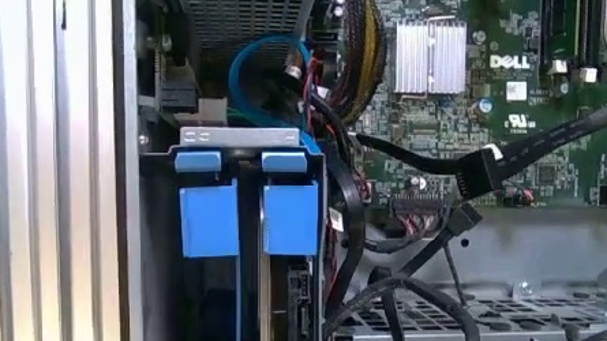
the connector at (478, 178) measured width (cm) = 1.2
